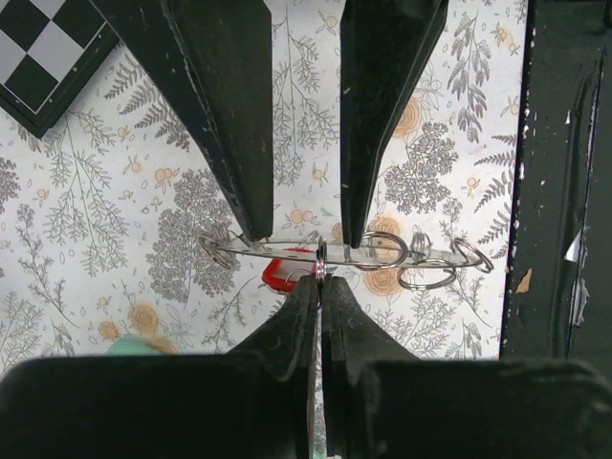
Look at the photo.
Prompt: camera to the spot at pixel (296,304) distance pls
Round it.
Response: 11 centimetres.

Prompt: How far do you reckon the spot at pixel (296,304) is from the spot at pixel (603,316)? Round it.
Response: 39 centimetres.

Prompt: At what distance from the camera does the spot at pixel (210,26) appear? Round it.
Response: 9 centimetres.

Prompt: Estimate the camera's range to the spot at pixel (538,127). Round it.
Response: 35 centimetres.

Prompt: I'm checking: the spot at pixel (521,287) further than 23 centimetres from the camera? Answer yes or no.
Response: Yes.

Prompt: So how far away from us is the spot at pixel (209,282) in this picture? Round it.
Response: 40 centimetres.

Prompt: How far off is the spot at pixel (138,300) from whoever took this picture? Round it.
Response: 41 centimetres.

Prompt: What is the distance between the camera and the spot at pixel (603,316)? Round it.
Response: 37 centimetres.

